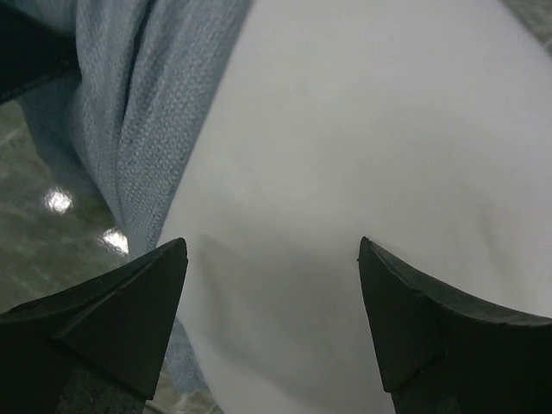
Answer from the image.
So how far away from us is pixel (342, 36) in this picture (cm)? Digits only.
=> 16.1
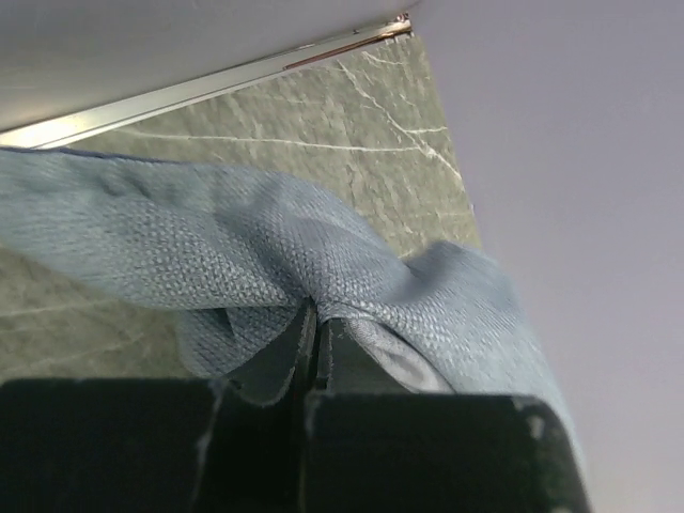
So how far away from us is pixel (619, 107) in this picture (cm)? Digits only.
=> 39.6
